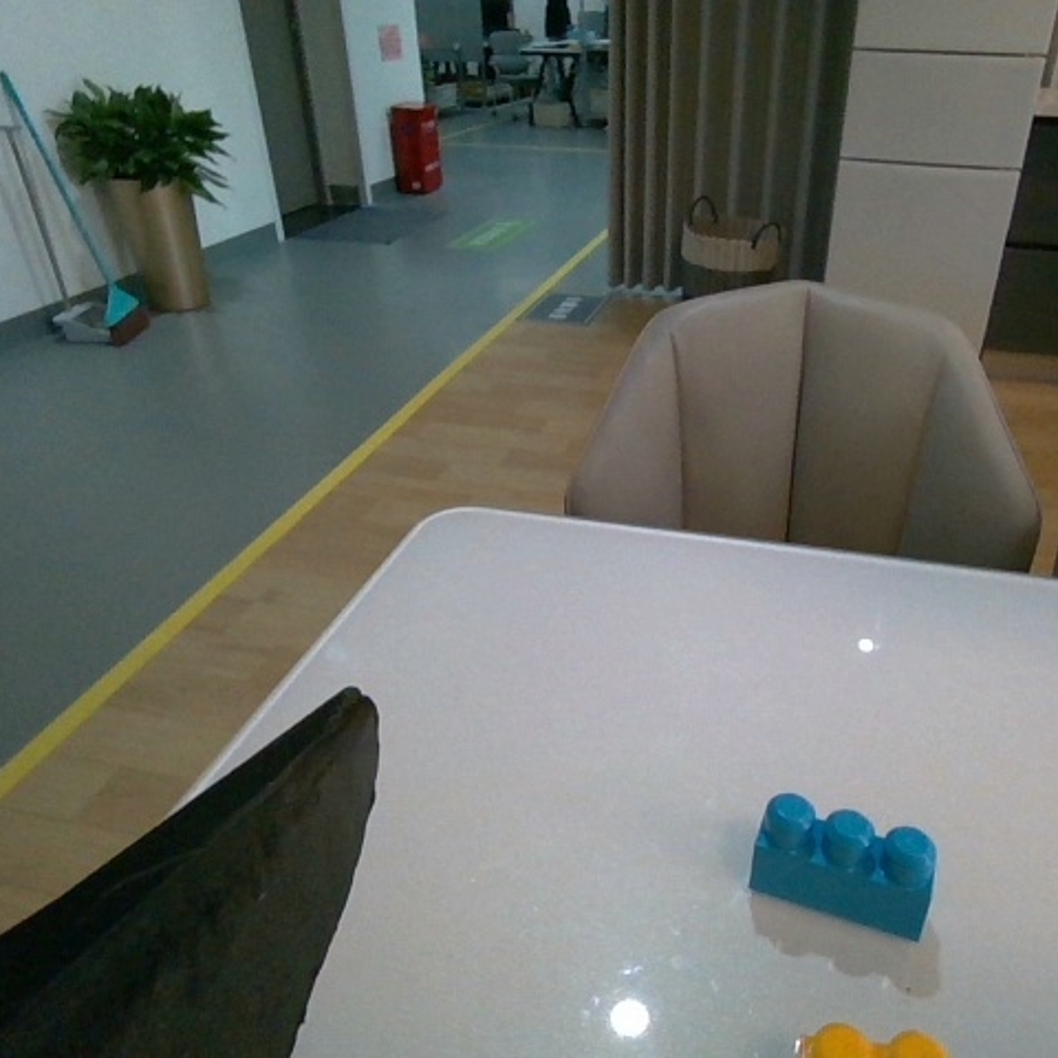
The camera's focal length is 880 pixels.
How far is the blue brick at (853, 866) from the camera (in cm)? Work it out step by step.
Real size ≈ 9.0 cm
Edge pixels: (756, 839), (930, 888)
Size in pixels = √((930 - 756)² + (888 - 839)²) = 181 px
Depth = focal length · real size / size in pixels = 880 · 9.0 / 181 = 43.8 cm
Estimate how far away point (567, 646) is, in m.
0.692
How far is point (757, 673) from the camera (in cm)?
66.7
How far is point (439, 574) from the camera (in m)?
0.778
